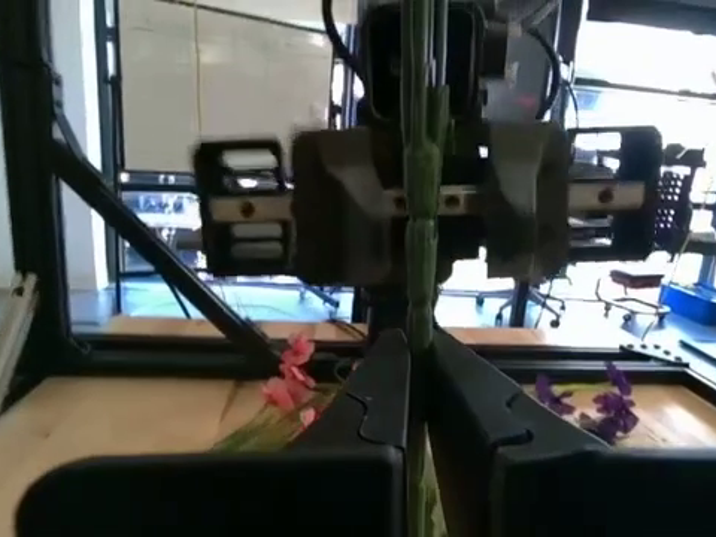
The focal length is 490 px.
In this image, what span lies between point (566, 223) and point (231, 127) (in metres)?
2.881

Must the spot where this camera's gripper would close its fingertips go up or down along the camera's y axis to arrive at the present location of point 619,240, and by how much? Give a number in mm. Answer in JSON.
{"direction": "up", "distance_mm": 30}

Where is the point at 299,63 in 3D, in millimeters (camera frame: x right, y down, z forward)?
(-334, -1175, 2777)

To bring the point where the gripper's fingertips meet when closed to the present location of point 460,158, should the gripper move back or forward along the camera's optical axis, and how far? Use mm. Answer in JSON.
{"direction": "forward", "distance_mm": 79}

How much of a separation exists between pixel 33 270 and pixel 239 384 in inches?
8.97

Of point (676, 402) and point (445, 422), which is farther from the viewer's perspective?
point (676, 402)

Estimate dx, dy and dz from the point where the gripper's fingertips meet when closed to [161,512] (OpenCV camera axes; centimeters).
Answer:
(-3.0, 0.0, -7.2)

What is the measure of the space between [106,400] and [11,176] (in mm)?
226

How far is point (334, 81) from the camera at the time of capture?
283.0 centimetres

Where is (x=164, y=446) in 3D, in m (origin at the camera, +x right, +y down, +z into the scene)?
(-0.160, 0.148, 0.406)

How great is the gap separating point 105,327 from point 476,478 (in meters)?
0.617

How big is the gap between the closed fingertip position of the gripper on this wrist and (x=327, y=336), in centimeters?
52.3

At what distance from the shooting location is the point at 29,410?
444mm

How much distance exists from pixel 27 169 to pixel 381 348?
48.9 cm

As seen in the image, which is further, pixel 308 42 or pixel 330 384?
pixel 308 42

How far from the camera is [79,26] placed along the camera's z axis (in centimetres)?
271.4

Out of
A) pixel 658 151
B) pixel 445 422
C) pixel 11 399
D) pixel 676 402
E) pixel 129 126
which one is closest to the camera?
pixel 445 422

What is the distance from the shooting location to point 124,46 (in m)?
2.651

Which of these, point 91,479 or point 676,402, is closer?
point 91,479

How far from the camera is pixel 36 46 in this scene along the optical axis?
436 mm

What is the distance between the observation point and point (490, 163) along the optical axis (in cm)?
15.9

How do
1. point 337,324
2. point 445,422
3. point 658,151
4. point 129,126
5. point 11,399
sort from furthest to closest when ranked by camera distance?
point 129,126 → point 337,324 → point 11,399 → point 658,151 → point 445,422

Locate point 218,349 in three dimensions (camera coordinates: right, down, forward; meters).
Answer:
(-0.157, 0.092, 0.554)

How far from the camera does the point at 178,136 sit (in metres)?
2.787

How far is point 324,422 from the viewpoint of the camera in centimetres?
6.6

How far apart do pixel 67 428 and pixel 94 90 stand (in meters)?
2.926

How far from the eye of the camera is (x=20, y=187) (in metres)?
0.459
